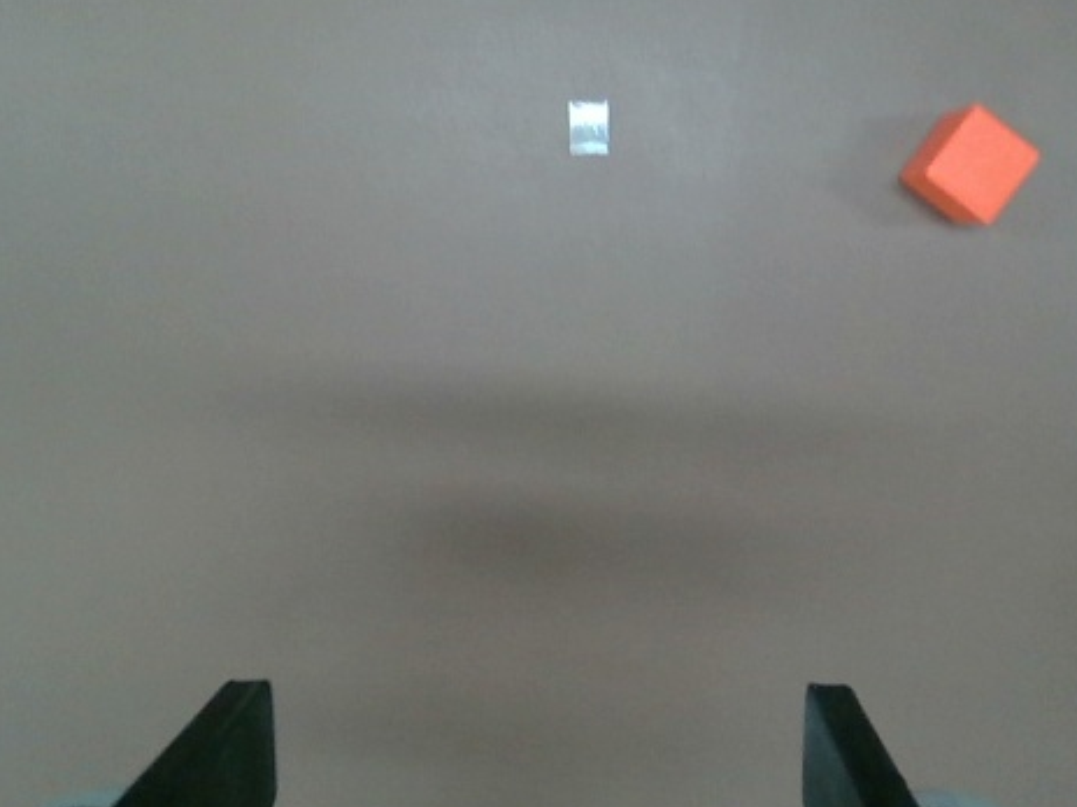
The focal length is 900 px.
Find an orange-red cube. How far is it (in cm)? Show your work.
Location: (971, 166)
Opposite edges: (931, 135), (1011, 195)
Span in pixels = √((1011 - 931)² + (195 - 135)²) = 100 px
True span ≈ 5.8 cm
Distance = focal length · true span / span in pixels = 900 · 5.8 / 100 = 52.2 cm
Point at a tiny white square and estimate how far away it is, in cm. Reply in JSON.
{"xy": [587, 115], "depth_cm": 55.7}
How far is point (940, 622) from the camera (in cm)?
61.0
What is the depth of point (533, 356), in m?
0.581
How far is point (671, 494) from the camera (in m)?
0.595
